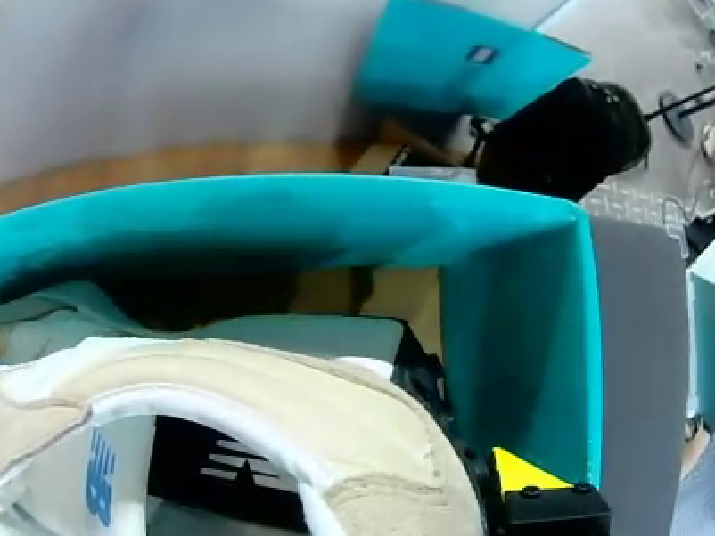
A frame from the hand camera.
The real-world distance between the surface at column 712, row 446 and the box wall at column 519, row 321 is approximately 237 cm.
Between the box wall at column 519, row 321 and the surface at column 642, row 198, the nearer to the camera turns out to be the box wall at column 519, row 321.
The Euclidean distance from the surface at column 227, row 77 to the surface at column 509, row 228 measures 77 cm.
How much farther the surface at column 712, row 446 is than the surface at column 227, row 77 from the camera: 52 cm.
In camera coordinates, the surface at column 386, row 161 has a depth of 86 cm.
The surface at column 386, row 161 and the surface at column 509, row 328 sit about 75 cm from each other.
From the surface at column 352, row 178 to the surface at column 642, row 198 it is 176 cm.
